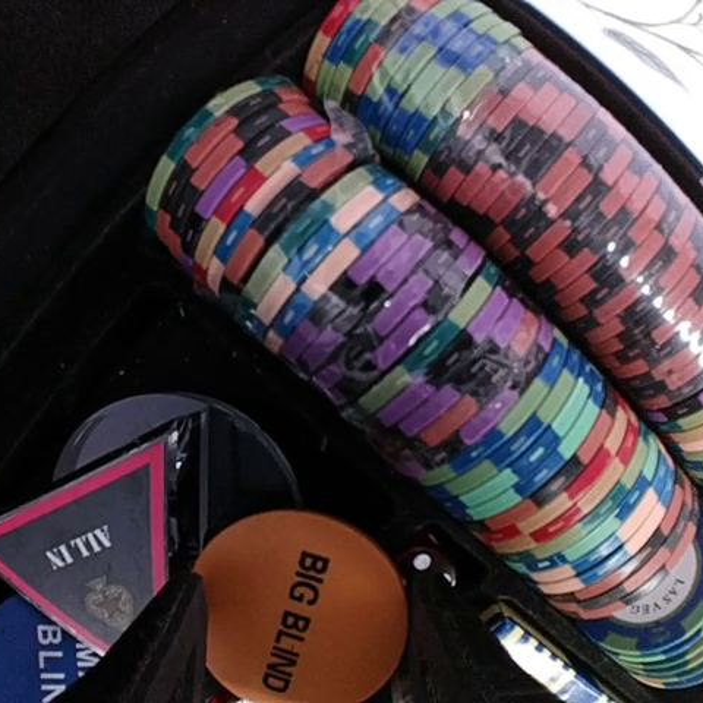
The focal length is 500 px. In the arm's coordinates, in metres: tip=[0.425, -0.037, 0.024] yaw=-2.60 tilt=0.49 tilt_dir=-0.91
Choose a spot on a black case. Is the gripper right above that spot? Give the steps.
Black case: pixel (5, 311)
Where the gripper would land: (306, 596)
Gap right in the picture: about -0.056 m
Gap up in the picture: about 0.058 m
Picture right, in the arm's axes = (cos(yaw), sin(yaw)) = (cos(-2.60), sin(-2.60)) = (-0.857, -0.516)
Picture up, in the arm's axes = (-sin(yaw), cos(yaw)) = (0.516, -0.857)
Move = gap right * picture right + gap up * picture up = -0.056 * (-0.857, -0.516) + 0.058 * (0.516, -0.857) = (0.078, -0.021) m
Goal = tip + move = (0.425, -0.037) + (0.078, -0.021) = (0.503, -0.058) m
Length of the move = sqrt(0.078^2 + (-0.021)^2) = 0.081 m
Lined up (within 0.02 m)? 0.081 >= 0.02, so no
